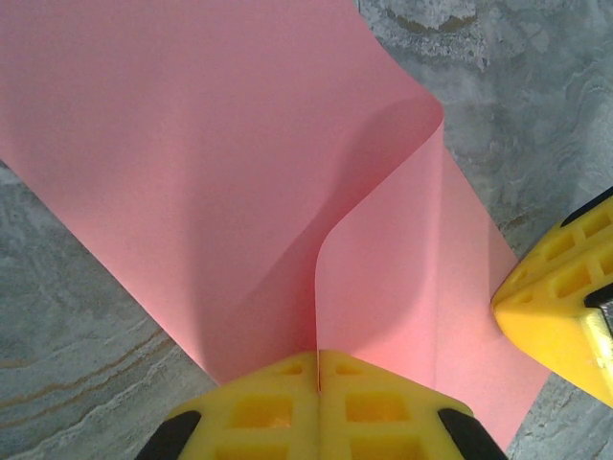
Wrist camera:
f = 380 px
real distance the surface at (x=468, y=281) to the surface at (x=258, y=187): 7.7 centimeters.
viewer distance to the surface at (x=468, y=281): 12.4 centimeters.
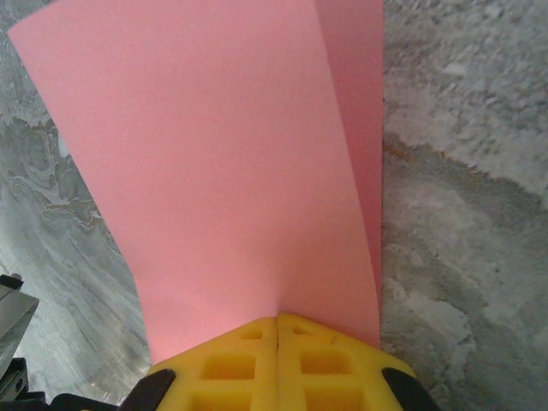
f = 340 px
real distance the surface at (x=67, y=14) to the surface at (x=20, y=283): 10.3 centimeters.
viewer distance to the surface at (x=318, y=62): 6.6 centimeters.
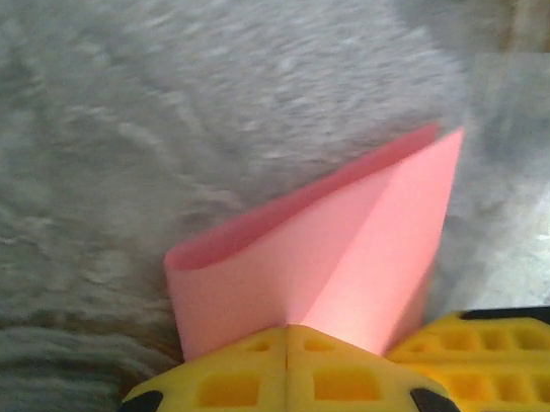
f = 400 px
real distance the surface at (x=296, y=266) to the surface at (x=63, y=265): 5.1 centimeters.
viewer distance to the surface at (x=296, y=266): 9.4 centimeters.
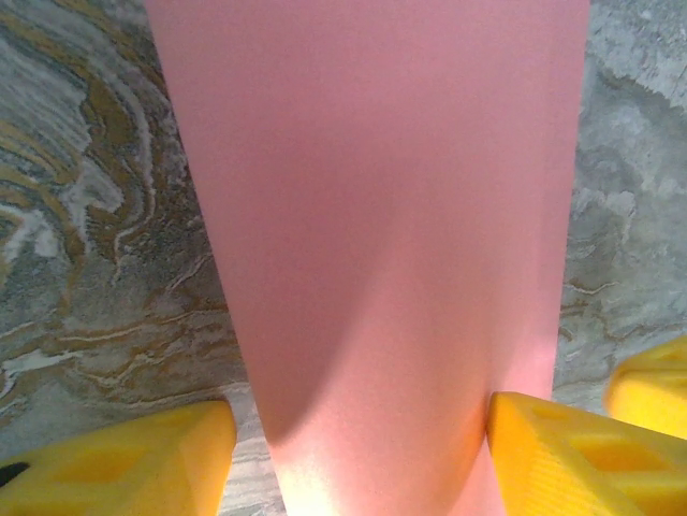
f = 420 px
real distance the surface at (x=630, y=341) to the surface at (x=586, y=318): 2.9 centimeters.
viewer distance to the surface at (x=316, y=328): 8.6 centimeters.
